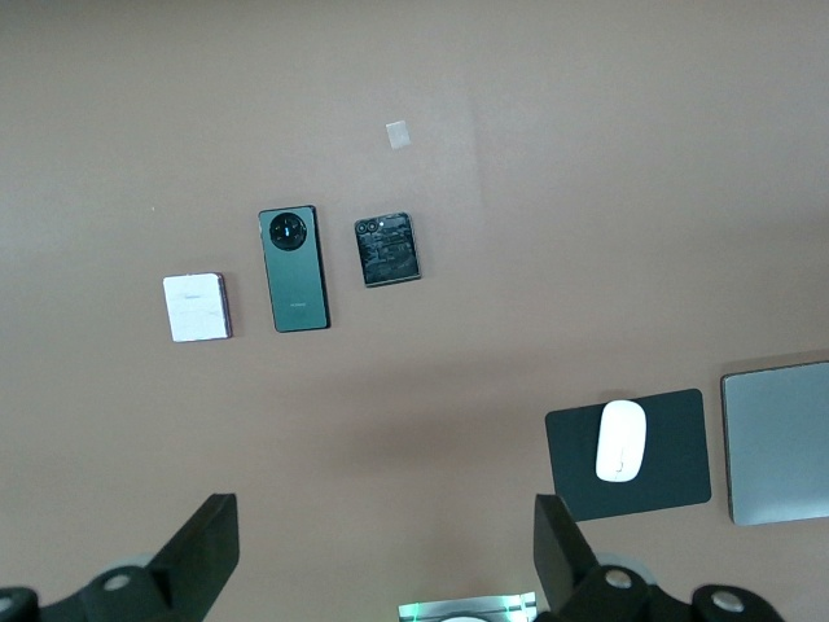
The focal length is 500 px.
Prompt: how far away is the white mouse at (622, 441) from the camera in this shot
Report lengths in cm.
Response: The distance between the lens and the white mouse at (622, 441) is 64.6 centimetres.

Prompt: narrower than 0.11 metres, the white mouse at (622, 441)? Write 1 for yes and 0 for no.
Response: 1

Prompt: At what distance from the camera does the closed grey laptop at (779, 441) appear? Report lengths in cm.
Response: Relative to the camera, the closed grey laptop at (779, 441) sits at a depth of 65.1 centimetres.

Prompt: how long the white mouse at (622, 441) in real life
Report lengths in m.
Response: In the real world, the longest dimension of the white mouse at (622, 441) is about 0.112 metres.

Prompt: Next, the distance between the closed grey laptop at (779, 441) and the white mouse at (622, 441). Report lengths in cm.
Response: The 3D distance between the closed grey laptop at (779, 441) and the white mouse at (622, 441) comes to 20.8 centimetres.

